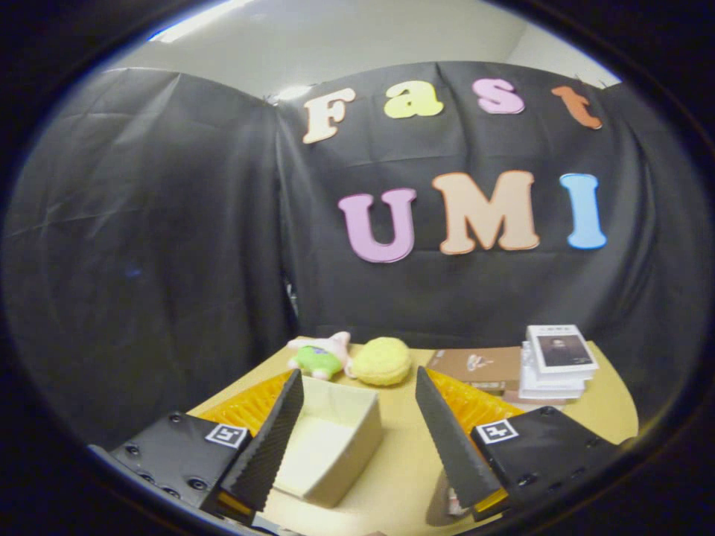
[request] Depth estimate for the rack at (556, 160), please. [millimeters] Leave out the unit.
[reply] not visible
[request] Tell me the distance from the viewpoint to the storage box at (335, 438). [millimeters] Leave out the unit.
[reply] 372
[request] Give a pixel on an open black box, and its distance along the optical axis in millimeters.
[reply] not found
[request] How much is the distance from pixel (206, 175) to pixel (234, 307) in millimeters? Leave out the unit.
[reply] 582
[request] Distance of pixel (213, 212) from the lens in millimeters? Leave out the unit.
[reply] 762
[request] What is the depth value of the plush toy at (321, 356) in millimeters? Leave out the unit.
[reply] 626
